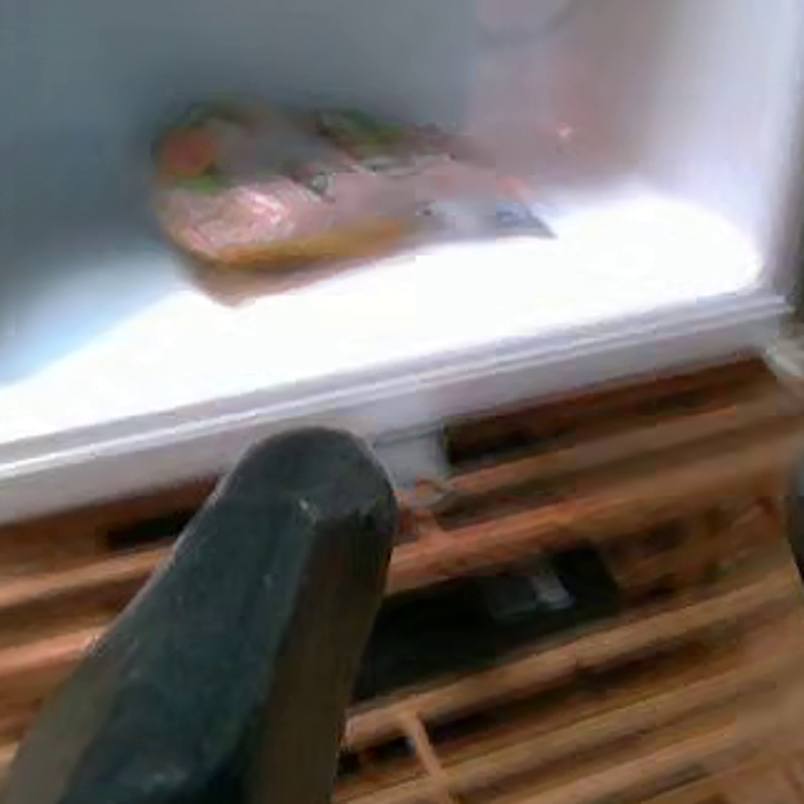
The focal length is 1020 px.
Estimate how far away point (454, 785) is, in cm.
50.7
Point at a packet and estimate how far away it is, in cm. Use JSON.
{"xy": [331, 186], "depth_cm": 45.4}
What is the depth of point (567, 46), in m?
0.56
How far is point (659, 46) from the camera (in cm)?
50.2
